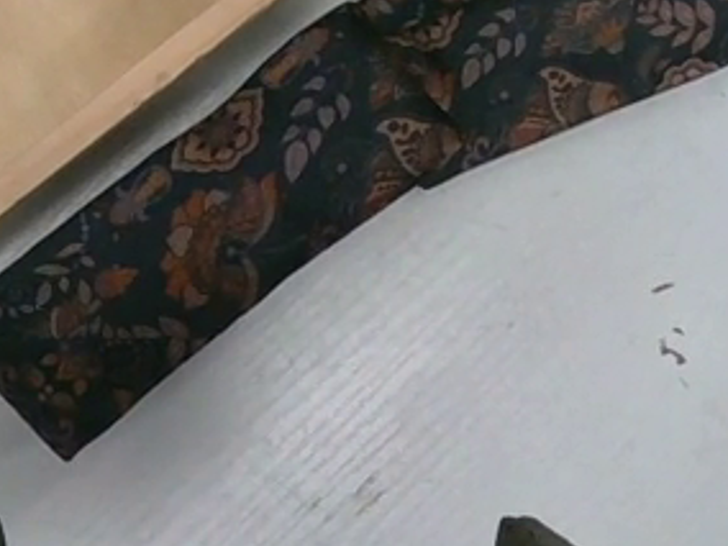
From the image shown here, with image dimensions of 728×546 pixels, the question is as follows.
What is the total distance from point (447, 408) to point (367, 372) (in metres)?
0.022

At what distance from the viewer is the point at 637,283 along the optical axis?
275mm

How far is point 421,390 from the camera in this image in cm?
26.4

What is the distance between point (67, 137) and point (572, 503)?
15.5cm

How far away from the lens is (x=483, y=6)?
10.10 inches

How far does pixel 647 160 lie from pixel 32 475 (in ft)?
0.530

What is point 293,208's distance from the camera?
0.674 ft

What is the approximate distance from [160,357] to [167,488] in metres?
0.054

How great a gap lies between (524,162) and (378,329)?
0.051 meters

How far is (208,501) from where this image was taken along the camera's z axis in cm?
25.3

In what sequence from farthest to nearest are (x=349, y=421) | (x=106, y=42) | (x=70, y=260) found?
(x=349, y=421), (x=106, y=42), (x=70, y=260)

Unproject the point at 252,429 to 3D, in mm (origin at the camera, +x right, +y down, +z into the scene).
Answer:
(-26, 36, 255)

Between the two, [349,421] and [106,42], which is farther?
[349,421]

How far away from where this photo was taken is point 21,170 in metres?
0.192

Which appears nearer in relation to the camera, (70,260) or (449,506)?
(70,260)

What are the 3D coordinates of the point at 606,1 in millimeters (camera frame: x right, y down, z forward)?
(53, -59, 258)

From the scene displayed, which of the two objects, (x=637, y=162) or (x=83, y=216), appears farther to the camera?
(x=637, y=162)

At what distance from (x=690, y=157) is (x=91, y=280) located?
5.91 inches

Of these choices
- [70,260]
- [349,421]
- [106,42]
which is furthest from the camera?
[349,421]

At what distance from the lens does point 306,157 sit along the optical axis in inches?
8.01

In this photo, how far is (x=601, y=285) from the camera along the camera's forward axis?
27.3cm

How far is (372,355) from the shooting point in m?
0.260

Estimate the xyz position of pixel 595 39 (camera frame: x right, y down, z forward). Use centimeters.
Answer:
(5.1, -5.1, 25.9)
